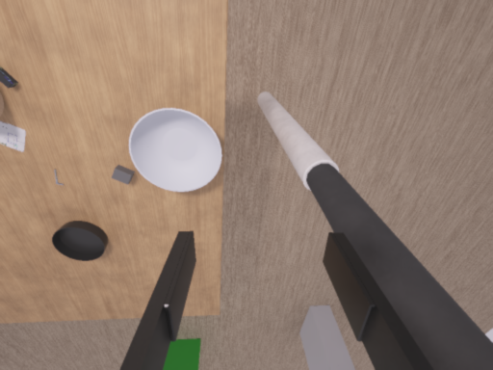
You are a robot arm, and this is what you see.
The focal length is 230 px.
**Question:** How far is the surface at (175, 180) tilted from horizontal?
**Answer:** 55°

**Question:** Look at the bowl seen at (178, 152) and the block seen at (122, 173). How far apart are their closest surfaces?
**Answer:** 0.049 meters

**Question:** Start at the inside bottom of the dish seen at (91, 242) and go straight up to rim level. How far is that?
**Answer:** 0.023 meters

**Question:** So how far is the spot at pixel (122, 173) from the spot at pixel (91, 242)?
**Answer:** 0.265 meters

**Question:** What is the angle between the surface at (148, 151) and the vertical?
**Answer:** 45°

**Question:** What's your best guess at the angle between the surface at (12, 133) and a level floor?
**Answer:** 0°

